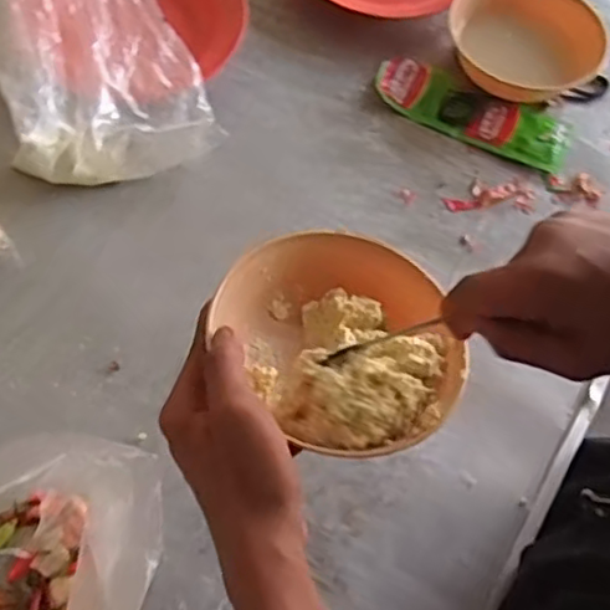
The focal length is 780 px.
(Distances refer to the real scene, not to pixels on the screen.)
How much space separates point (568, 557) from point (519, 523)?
105 millimetres

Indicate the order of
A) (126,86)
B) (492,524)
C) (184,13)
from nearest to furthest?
1. (492,524)
2. (126,86)
3. (184,13)

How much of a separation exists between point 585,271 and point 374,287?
5.97 inches

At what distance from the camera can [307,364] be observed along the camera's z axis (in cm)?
42.4

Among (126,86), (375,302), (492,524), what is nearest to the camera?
(375,302)

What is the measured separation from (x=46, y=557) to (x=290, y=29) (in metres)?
0.521

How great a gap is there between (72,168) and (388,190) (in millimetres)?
273

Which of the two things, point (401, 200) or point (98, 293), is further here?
point (401, 200)

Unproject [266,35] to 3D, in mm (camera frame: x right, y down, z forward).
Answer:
(-37, -262, 742)

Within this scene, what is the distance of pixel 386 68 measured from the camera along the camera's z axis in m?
0.739

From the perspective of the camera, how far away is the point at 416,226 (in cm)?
69.0

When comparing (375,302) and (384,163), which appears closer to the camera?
(375,302)

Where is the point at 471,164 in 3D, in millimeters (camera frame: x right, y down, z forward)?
(154, -130, 722)

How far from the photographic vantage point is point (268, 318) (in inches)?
19.38

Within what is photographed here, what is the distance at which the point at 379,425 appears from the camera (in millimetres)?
422

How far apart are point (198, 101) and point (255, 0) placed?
0.153 meters

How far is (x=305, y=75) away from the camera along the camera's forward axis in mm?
743

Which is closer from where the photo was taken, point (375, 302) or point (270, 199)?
point (375, 302)

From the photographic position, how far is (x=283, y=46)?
0.747 meters

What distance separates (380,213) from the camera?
0.688 m

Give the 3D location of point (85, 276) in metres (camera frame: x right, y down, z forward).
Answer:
(-0.176, -0.023, 0.615)

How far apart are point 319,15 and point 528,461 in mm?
463

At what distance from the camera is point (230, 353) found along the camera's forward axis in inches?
16.09
